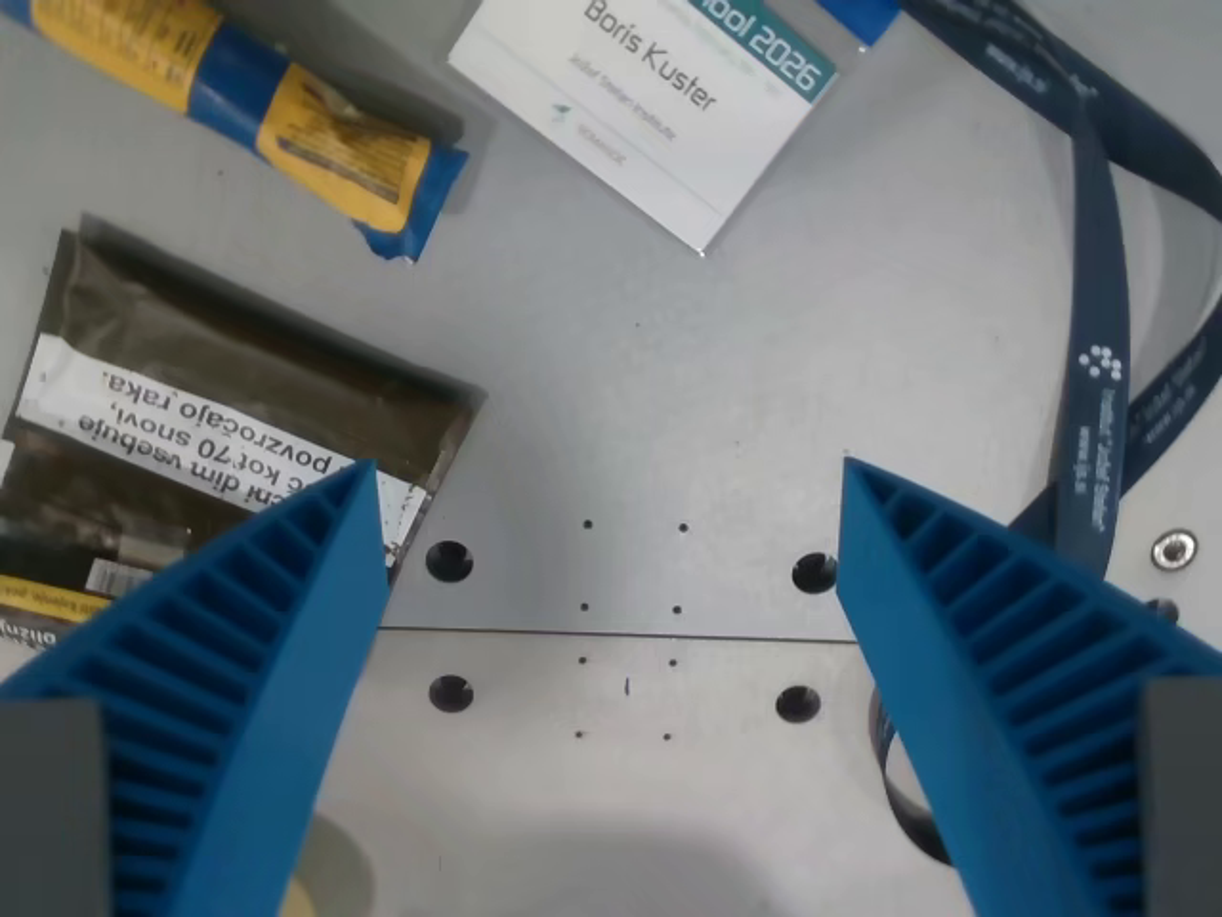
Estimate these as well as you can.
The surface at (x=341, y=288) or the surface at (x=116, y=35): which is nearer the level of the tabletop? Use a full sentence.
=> Of the surface at (x=341, y=288) and the surface at (x=116, y=35), the surface at (x=341, y=288) is lower.
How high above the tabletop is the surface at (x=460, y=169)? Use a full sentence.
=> Measured up from the tabletop, the surface at (x=460, y=169) is at 16 millimeters.
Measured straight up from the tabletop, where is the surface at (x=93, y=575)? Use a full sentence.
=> Measured up from the tabletop, the surface at (x=93, y=575) is at 22 millimeters.
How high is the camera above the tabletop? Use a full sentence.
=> The camera is 385 millimeters above the tabletop.
